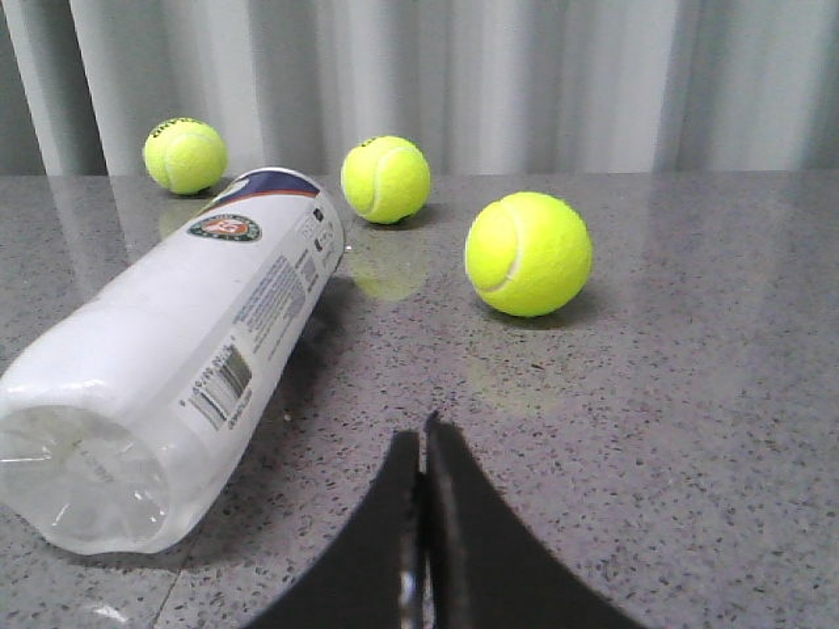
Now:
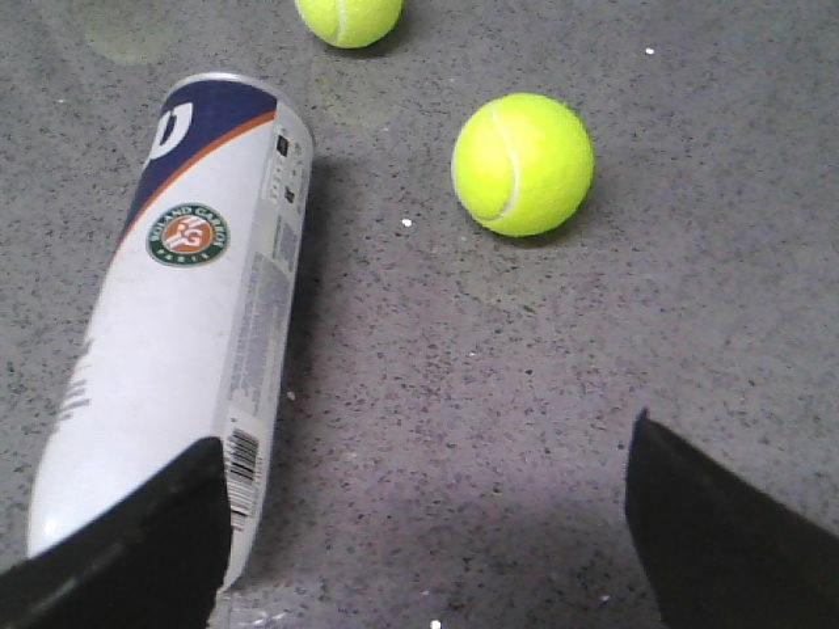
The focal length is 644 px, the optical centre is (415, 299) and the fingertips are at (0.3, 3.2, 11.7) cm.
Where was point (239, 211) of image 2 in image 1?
[273, 227]
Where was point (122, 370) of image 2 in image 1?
[143, 281]
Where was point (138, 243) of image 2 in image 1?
[181, 230]
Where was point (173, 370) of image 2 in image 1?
[188, 286]
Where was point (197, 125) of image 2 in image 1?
[251, 185]
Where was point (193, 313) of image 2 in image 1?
[217, 263]
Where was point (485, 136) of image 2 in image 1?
[494, 217]
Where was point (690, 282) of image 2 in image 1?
[698, 353]
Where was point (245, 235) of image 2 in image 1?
[275, 240]
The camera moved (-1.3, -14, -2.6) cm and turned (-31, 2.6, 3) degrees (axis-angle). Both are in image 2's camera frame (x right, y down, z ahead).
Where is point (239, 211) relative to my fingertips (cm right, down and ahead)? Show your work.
Same point in image 1: (273, 227)
Lens distortion: small
Without the rotation = (273, 227) rotated by (31, -2.6, -3) degrees = (186, -185)
Parallax in y = -185 − 211 = -396 px
Pixels from centre = -185 − 299 = -484 px
Depth = (focal length × move down − pixels from centre × move ahead) ÷ parallax = (644 × (-14) − (-484) × (-2.6)) ÷ (-396) = (-9016 − 1258.4) ÷ (-396) = -10274.4 ÷ (-396) = 25.9 cm
Right of the camera = (x − centre x) × depth ÷ focal length = (239 − 415) × 25.9 ÷ 644 = -7.1 cm
Down from the camera = (y − centre y) × depth ÷ focal length = (211 − 299) × 25.9 ÷ 644 = -3.5 cm
Offset = (right, down, depth) − fingertips = (-7.1, -3.5, 25.9) − (0.3, 3.2, 11.7) = (-7.4, -6.7, 14.2) cm
If I closed now, would that point be between the fingertips? no
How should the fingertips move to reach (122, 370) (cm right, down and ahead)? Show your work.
Same point in image 1: (143, 281)
Lens distortion: small
Without the rotation = (143, 281) rotated by (31, -2.6, -3) degrees = (43, -98)
Parallax in y = -98 − 370 = -468 px
Pixels from centre = -98 − 299 = -397 px
Depth = (focal length × move down − pixels from centre × move ahead) ÷ parallax = (644 × (-14) − (-397) × (-2.6)) ÷ (-468) = (-9016 − 1032.2) ÷ (-468) = -10048.2 ÷ (-468) = 21.5 cm
Right of the camera = (x − centre x) × depth ÷ focal length = (122 − 415) × 21.5 ÷ 644 = -9.8 cm
Down from the camera = (y − centre y) × depth ÷ focal length = (370 − 299) × 21.5 ÷ 644 = 2.4 cm
Offset = (right, down, depth) − fingertips = (-9.8, 2.4, 21.5) − (0.3, 3.2, 11.7) = (-10.1, -0.8, 9.8) cm
If I closed now, would that point be between the fingertips? no
